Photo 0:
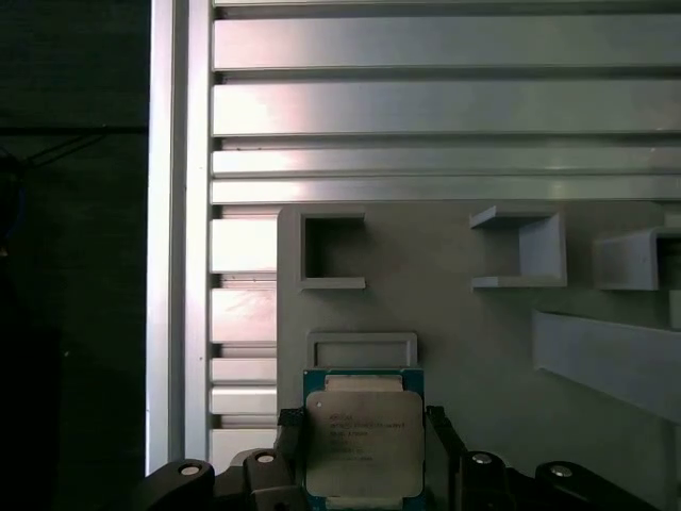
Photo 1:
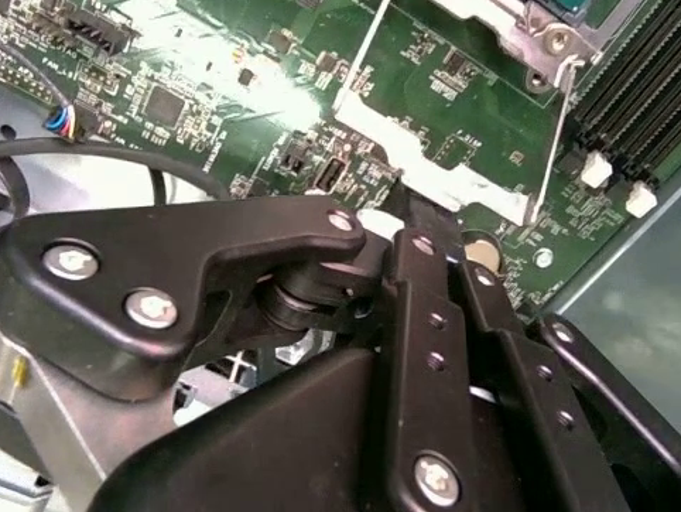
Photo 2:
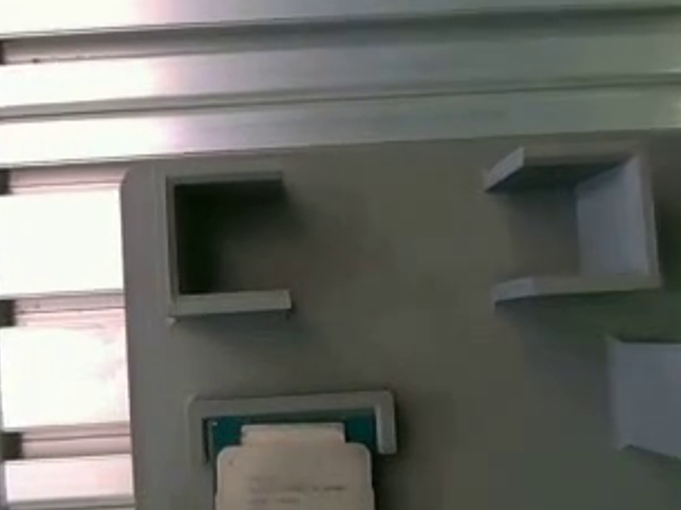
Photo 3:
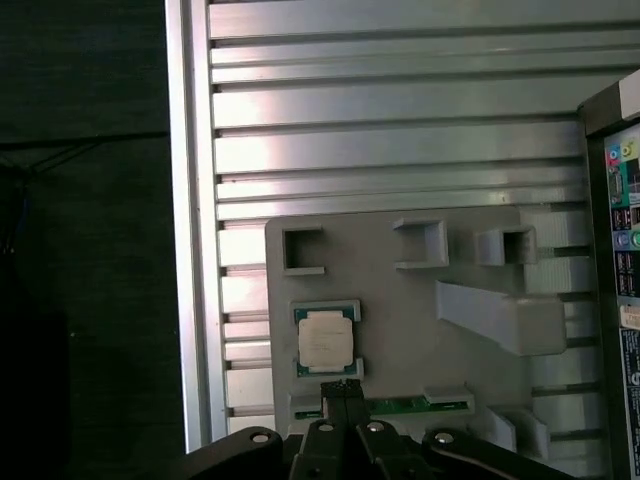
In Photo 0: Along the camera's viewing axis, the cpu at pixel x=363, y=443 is 15 cm out.
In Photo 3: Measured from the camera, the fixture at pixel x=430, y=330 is 33 cm away.
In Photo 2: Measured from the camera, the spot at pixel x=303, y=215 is 26 cm away.
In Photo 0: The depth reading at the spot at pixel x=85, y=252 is 108 cm.
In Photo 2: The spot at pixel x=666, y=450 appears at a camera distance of 24 cm.
